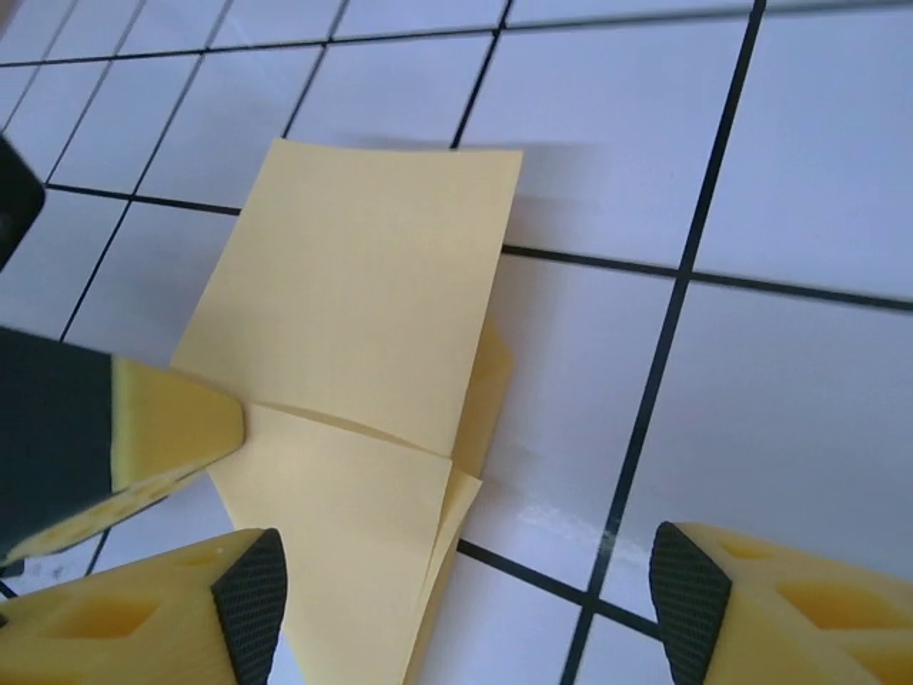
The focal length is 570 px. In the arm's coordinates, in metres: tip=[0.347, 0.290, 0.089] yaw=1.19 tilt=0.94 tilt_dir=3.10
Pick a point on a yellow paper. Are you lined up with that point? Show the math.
Yellow paper: at (344, 303)
Going straight down, the gripper lands at: (582, 567)
Gap right in the image ≈ -0.060 m
Gap up in the image ≈ 0.080 m
Image right, in the arm's axes = (cos(yaw), sin(yaw)) = (cos(1.19), sin(1.19)) = (0.372, 0.928)
Image up, in the arm's axes = (-sin(yaw), cos(yaw)) = (-0.928, 0.372)
Move = gap right * image right + gap up * image up = -0.060 * (0.372, 0.928) + 0.080 * (-0.928, 0.372) = (-0.097, -0.026) m
Target = tip + move = (0.347, 0.290) + (-0.097, -0.026) = (0.250, 0.264) m
Length of the move = sqrt((-0.097)^2 + (-0.026)^2) = 0.100 m
Lined up (within 0.02 m)? 0.100 >= 0.02, so no
